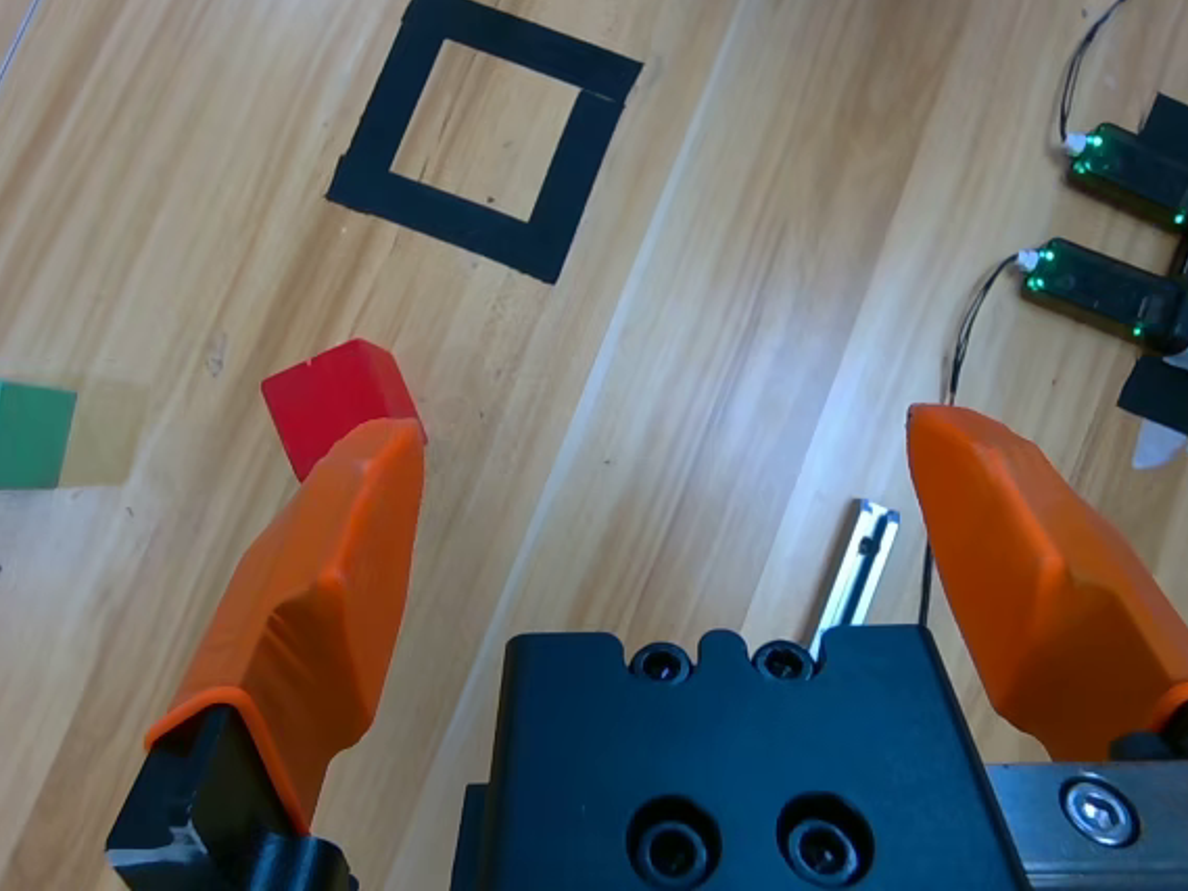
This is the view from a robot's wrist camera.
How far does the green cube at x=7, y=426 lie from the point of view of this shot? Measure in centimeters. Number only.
29.9
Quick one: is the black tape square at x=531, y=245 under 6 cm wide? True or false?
false
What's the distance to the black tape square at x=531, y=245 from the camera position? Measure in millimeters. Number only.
336
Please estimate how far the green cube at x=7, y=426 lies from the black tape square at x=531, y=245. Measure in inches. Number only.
8.1
